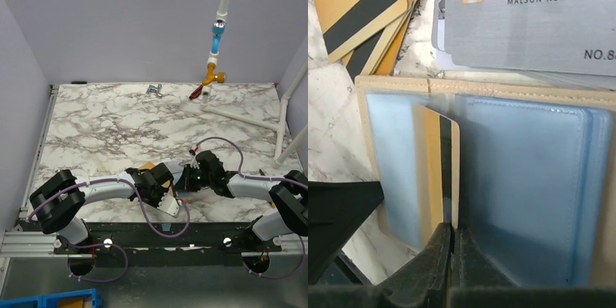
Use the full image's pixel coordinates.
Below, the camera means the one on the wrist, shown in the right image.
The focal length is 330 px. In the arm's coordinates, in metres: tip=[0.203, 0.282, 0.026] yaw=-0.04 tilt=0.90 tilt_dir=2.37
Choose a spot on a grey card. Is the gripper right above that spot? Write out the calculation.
Grey card: at (567, 29)
Going straight down, the gripper lands at: (467, 225)
Offset right in the picture: about 0.043 m
Offset up in the picture: about 0.080 m
Picture right, in the arm's axes = (cos(yaw), sin(yaw)) = (cos(-0.04), sin(-0.04)) = (0.999, -0.040)
Picture up, in the arm's axes = (-sin(yaw), cos(yaw)) = (0.040, 0.999)
Move = offset right * picture right + offset up * picture up = 0.043 * (0.999, -0.040) + 0.080 * (0.040, 0.999) = (0.046, 0.078) m
Goal = tip + move = (0.203, 0.282) + (0.046, 0.078) = (0.249, 0.360) m
Length of the move = sqrt(0.046^2 + 0.078^2) = 0.091 m
Lined up (within 0.02 m)? 0.091 >= 0.02, so no
